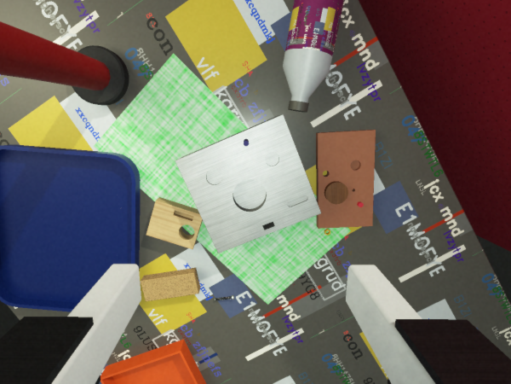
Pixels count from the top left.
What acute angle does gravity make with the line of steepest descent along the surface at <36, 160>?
~90 deg
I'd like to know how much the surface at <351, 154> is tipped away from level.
~0 deg
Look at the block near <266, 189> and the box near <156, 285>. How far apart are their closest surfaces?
~7 cm
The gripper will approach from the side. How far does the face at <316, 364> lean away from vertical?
~90 deg
